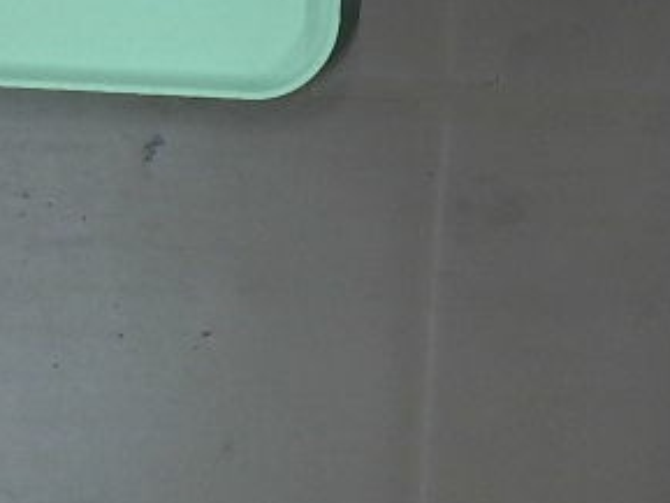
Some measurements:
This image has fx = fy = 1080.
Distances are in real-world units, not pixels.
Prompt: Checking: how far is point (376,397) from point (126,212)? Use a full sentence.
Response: The distance separating point (376,397) and point (126,212) is roughly 133 mm.

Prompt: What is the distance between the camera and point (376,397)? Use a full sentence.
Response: Point (376,397) lies at roughly 467 mm from the camera.

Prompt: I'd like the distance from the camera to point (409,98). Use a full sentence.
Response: The camera sees point (409,98) at a depth of 448 mm.

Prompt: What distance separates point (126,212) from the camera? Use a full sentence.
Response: From where the picture was taken, point (126,212) is about 461 mm away.

